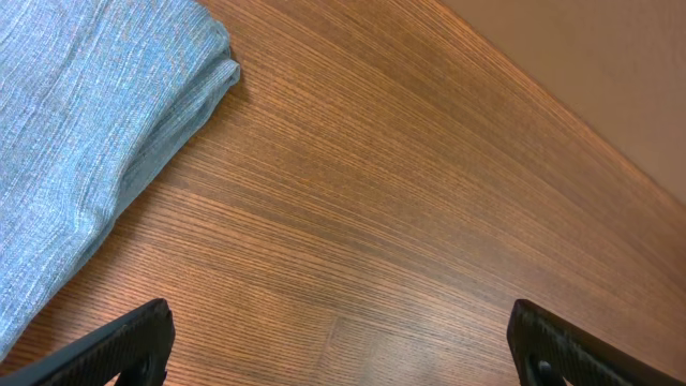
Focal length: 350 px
- Teleop check — nudging the hand 5 centimetres forward, would it still be short of the cloth near (x=120, y=70)?
- Yes.
- What translation, sideways and vertical only, points the jaws at the cloth near (x=120, y=70)? Roughly is fine.
- 11 centimetres left, then 5 centimetres up.
